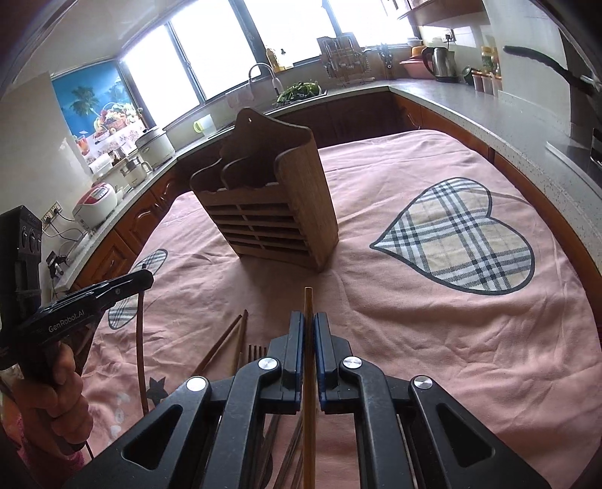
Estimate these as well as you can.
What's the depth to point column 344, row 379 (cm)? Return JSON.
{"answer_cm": 6.9}
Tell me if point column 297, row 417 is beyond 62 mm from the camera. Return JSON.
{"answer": true}
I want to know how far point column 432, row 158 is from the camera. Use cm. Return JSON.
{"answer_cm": 34.9}
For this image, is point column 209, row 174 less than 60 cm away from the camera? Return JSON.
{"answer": true}
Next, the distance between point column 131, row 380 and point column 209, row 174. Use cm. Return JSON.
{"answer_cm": 30.2}
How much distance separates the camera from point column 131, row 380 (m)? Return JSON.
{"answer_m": 0.217}
